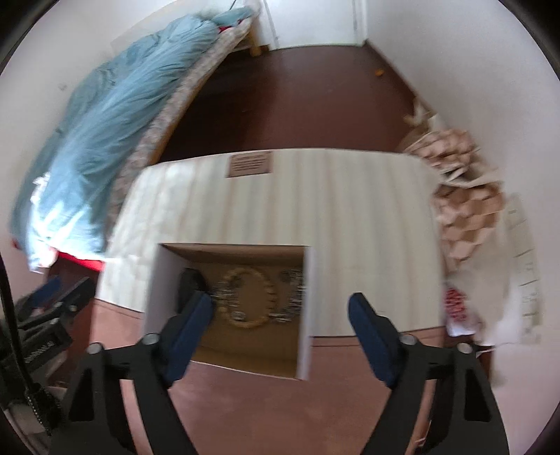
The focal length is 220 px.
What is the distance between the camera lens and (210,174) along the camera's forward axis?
349mm

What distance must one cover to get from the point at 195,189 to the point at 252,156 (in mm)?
113

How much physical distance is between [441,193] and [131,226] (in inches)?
31.91

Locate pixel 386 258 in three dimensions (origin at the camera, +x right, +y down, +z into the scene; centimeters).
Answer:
(13.3, 2.5, 24.2)

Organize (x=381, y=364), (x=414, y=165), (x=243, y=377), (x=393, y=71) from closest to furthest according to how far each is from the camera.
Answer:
(x=381, y=364) < (x=243, y=377) < (x=414, y=165) < (x=393, y=71)

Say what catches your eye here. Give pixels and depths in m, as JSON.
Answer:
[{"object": "box", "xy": [231, 308], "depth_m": 0.254}]

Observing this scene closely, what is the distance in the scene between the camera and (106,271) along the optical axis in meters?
0.324

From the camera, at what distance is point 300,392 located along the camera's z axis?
201mm

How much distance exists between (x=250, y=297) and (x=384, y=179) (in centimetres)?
24.9

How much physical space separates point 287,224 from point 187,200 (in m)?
0.179

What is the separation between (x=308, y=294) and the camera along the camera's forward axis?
17.6 cm

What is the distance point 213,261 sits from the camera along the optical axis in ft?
0.885

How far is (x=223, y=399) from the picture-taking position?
0.692 ft

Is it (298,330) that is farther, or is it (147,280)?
(147,280)

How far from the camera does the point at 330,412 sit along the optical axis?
0.605 ft

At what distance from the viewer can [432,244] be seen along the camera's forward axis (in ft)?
0.766

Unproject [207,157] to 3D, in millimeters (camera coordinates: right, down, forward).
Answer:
(-133, -151, 369)

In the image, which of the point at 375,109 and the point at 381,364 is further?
the point at 375,109
